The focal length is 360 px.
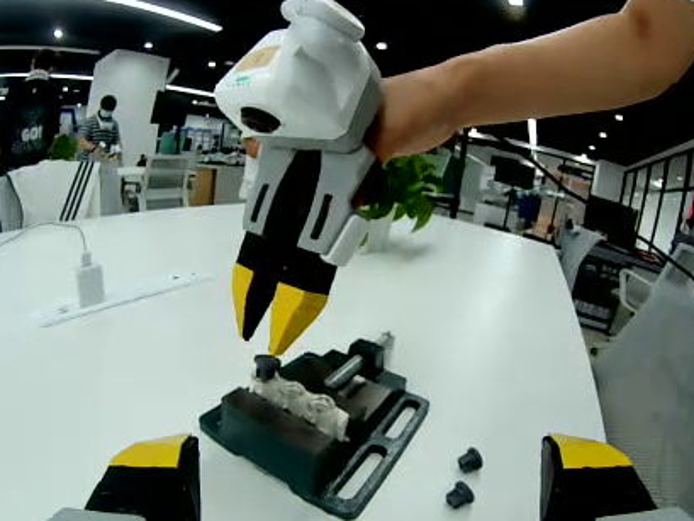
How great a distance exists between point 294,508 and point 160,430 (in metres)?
0.121

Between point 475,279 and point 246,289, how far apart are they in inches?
26.67

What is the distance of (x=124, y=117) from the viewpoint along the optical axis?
15.570ft

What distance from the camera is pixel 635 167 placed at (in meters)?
4.776

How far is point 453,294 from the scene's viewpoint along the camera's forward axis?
654 mm

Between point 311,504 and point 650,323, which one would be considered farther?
point 650,323

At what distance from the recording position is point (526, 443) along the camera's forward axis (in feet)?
0.856

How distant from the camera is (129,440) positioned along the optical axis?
20.6cm

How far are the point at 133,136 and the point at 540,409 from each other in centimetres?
635.0

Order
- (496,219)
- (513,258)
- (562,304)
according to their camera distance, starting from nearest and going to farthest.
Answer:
1. (562,304)
2. (513,258)
3. (496,219)

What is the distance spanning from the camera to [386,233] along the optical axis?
2.931 ft

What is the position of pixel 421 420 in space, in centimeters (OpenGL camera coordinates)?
(6.4, -13.8, -28.4)

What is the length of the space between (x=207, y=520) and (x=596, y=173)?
24.085 feet

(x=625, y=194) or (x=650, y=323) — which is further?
(x=625, y=194)

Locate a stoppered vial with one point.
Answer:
(268, 389)

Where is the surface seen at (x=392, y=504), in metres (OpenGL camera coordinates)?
(0.029, -0.160, -0.195)

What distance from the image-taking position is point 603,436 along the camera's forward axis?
265mm

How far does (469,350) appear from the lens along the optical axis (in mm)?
435
